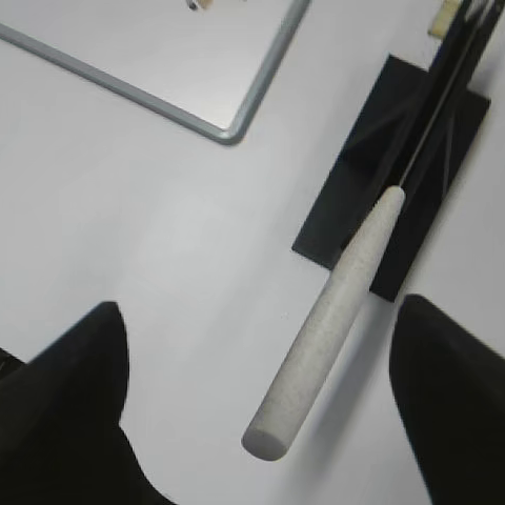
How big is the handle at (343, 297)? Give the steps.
Real span ~ 13.0 cm
Edge pixels: (258, 456), (402, 189)
Apparent span = sqrt((402 - 258)**2 + (456 - 189)**2) = 303 px
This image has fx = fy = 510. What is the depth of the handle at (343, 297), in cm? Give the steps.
Distance from the camera = focal length * real span / apparent span = 510 * 13.0 / 303 = 21.9 cm
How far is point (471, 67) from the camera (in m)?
0.243
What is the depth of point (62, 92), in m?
0.395
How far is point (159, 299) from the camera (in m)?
0.369
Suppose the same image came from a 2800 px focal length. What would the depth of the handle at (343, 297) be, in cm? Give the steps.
Distance from the camera = focal length * real span / apparent span = 2800 * 13.0 / 303 = 120.1 cm
